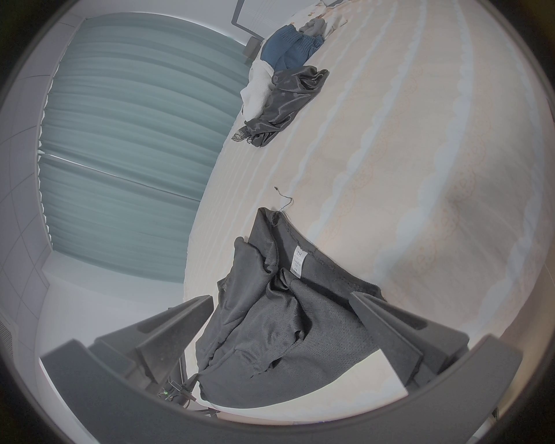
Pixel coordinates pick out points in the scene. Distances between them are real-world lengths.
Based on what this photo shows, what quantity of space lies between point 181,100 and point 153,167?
721mm

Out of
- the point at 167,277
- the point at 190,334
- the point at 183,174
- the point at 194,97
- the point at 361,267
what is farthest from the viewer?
the point at 167,277

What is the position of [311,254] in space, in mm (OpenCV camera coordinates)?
(35, 33, 150)

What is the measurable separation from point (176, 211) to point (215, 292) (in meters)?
1.619

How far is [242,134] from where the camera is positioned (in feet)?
1.117

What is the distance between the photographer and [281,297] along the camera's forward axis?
14.8cm

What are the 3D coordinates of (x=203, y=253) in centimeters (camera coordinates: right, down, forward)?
(-32.1, 13.4, 60.6)

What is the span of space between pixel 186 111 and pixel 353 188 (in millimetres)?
1663

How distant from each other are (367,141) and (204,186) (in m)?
1.734

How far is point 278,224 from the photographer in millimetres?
208

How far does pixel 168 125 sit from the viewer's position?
1.071 meters

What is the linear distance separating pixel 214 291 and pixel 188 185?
1495mm

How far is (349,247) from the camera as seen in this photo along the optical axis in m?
0.119

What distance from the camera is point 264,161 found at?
0.306 m

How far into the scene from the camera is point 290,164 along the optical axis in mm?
223

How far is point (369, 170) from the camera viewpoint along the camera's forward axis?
117 mm

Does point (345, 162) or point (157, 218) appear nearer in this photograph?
point (345, 162)

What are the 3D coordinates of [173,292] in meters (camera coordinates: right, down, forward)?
(-1.683, 1.142, 2.009)

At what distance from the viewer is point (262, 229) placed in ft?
0.691

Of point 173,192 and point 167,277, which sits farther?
point 167,277

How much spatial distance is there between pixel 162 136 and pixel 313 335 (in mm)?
1774

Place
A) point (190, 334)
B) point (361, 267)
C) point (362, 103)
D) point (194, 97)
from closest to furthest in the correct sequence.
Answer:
point (190, 334)
point (361, 267)
point (362, 103)
point (194, 97)
